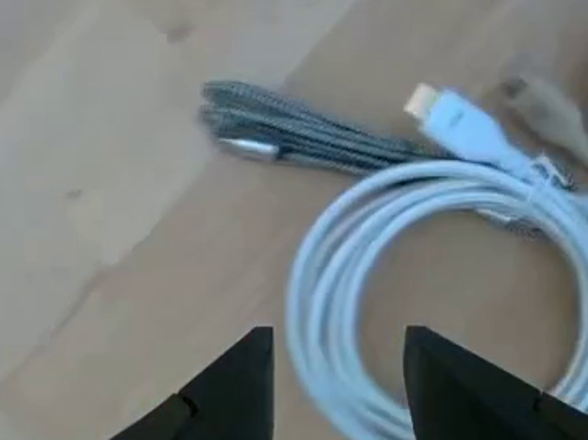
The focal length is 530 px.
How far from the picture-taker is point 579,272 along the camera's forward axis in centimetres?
22.8

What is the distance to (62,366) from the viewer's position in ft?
0.824

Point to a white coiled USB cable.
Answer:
(462, 282)

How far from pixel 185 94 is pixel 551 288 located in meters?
0.190

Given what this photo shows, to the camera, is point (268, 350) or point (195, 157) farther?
point (195, 157)

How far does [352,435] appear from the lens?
0.235m

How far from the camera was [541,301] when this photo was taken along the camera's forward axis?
238 millimetres

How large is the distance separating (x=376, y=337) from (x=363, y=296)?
0.065 ft

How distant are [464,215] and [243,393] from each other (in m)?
0.188

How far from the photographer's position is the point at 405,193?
0.232m

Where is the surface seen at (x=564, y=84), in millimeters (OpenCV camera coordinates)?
(120, -60, 236)

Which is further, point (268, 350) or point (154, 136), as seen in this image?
point (154, 136)

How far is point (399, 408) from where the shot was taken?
238 millimetres

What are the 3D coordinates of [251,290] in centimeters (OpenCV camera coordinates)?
(-2.0, 3.3, 24.5)

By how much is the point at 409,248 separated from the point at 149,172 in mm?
126

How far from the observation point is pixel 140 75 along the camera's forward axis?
24.6cm

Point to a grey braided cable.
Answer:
(284, 136)

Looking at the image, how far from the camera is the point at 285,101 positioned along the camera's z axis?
0.239 meters
